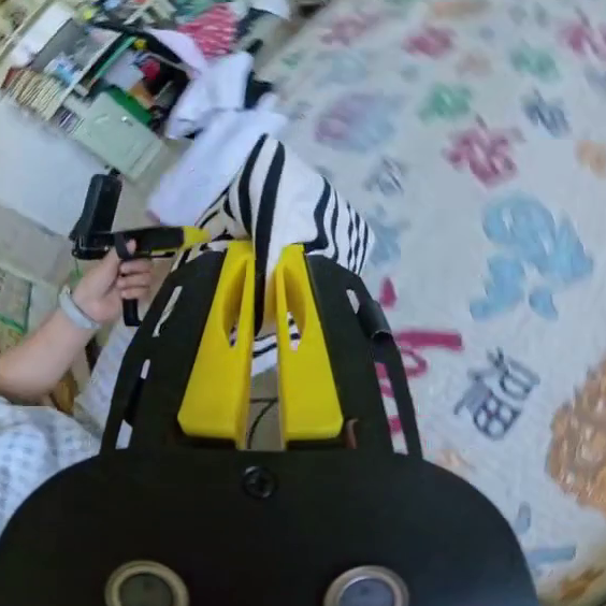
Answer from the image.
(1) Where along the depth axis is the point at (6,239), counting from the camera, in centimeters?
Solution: It's 139.7 cm away.
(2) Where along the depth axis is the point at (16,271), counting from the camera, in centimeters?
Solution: It's 129.6 cm away.
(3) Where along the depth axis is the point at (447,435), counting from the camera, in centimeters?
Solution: It's 26.0 cm away.
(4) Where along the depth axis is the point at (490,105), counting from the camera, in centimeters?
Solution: It's 32.5 cm away.
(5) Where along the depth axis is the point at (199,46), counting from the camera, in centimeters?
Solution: It's 79.0 cm away.
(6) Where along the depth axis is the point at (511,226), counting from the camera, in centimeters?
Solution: It's 28.2 cm away.
